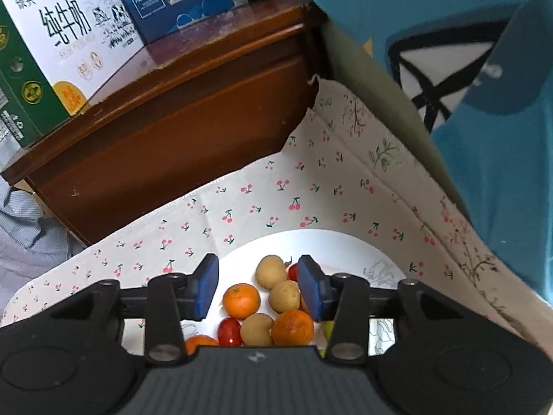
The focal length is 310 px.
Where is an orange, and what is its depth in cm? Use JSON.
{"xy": [240, 298], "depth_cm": 23.5}
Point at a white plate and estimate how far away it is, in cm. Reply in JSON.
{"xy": [337, 251], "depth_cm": 25.3}
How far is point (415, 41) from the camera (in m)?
0.143
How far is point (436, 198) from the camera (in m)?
0.180
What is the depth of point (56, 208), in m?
0.422
